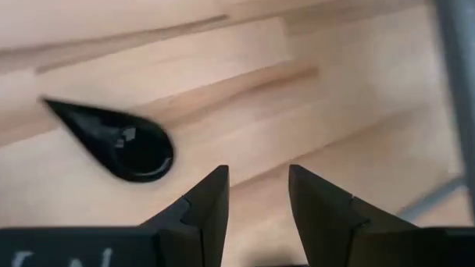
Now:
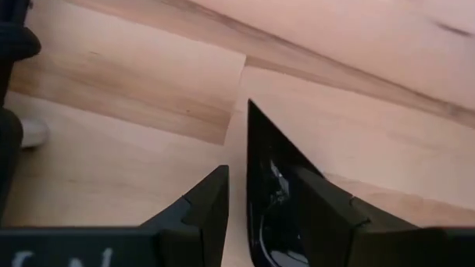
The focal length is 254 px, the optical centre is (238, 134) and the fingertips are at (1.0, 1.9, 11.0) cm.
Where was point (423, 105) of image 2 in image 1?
[163, 35]
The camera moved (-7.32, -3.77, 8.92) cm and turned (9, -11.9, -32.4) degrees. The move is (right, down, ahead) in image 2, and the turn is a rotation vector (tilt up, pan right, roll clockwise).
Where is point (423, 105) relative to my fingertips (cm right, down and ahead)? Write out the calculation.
Same point in image 1: (163, 35)
Lens distortion: small
With the camera's turn undone = (163, 35) rotated by (-9, 11.9, 32.4) degrees = (267, 69)
Disparity in x = 267 − 423 = -156 px
Pixels from centre = 267 − 238 = 29 px
Depth = (focal length × move right − pixels from centre × move ahead) ÷ disparity = (254 × (-7.32) − 29 × 8.92) ÷ (-156) = (-1859.28 − 258.68) ÷ (-156) = -2117.96 ÷ (-156) = 13.6 cm
Right of the camera = (x − centre x) × depth ÷ focal length = (423 − 238) × 13.6 ÷ 254 = 9.9 cm
Down from the camera = (y − centre y) × depth ÷ focal length = (105 − 134) × 13.6 ÷ 254 = -1.6 cm
Offset = (right, down, depth) − fingertips = (9.9, -1.6, 13.6) − (1.0, 1.9, 11.0) = (8.9, -3.5, 2.6) cm
Between the fingers? no
